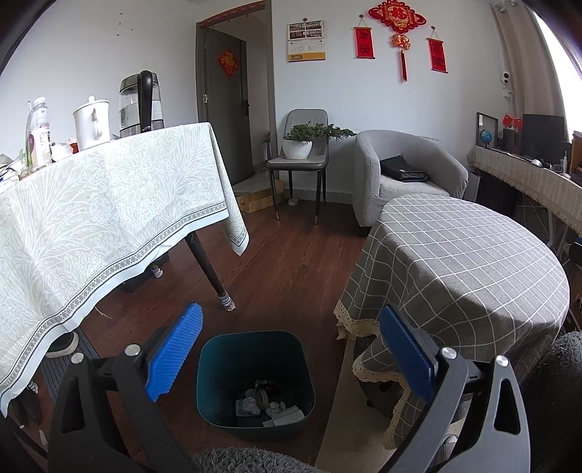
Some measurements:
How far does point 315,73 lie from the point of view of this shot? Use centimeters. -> 145.5 cm
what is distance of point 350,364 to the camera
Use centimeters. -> 64.0 cm
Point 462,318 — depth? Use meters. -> 0.207 m
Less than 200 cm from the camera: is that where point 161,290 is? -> Yep
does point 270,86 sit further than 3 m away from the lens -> Nope
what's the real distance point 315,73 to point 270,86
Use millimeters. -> 418 mm
